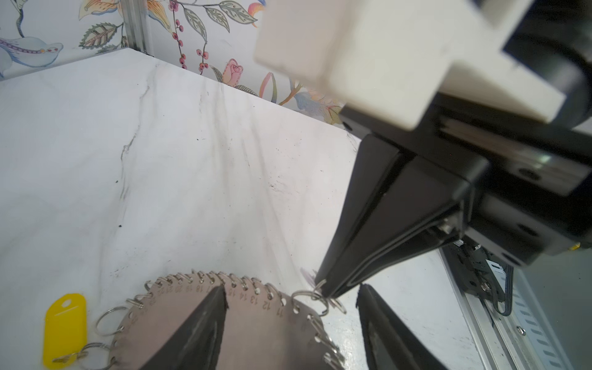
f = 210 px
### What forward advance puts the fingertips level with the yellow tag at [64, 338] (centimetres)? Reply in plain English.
The remaining forward travel before the fingers are even with the yellow tag at [64, 338] is 2.8 cm.

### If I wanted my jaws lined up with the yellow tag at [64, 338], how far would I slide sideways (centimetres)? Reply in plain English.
The lateral shift required before the jaws line up with the yellow tag at [64, 338] is 16.6 cm to the left.

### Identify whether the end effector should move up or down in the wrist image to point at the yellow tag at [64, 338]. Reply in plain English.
For pointing at the yellow tag at [64, 338], the required shift in the wrist image is down.

